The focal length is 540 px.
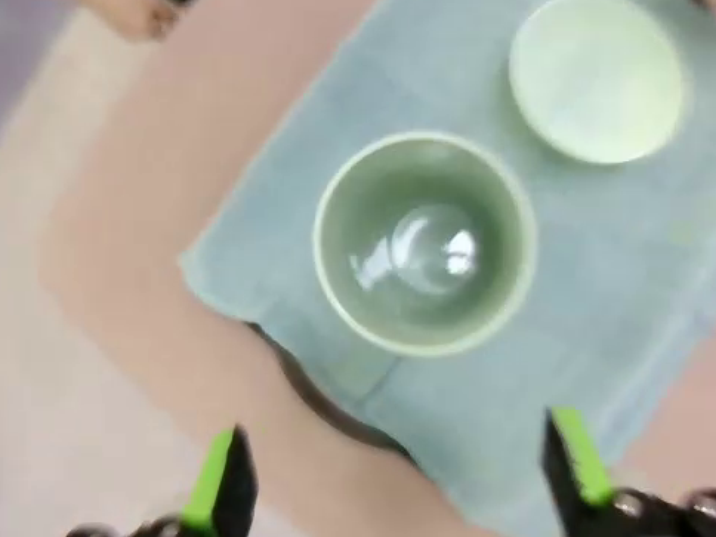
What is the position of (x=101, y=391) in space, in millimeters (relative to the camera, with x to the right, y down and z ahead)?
(-722, 349, 1376)

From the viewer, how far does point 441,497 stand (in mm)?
373

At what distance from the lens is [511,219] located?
230 millimetres

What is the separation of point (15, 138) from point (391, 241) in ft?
5.204

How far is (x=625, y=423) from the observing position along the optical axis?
35.1cm

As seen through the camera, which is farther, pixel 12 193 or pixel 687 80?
pixel 12 193

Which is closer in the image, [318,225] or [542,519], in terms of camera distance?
[318,225]

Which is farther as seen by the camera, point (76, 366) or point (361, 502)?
point (76, 366)

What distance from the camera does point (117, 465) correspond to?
4.513 feet

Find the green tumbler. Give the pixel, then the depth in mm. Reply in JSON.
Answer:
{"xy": [425, 246], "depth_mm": 363}

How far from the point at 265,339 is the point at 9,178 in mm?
1525

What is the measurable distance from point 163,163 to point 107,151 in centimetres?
5.9

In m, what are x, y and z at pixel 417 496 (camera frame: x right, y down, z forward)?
(0.044, 0.170, 0.376)

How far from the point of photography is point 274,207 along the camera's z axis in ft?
1.231

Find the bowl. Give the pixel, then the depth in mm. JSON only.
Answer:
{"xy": [598, 73], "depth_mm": 299}

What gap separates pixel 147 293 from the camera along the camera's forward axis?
0.407m

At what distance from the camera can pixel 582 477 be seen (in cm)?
10.1

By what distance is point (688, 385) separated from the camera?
34.2cm

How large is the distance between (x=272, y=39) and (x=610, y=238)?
290 millimetres
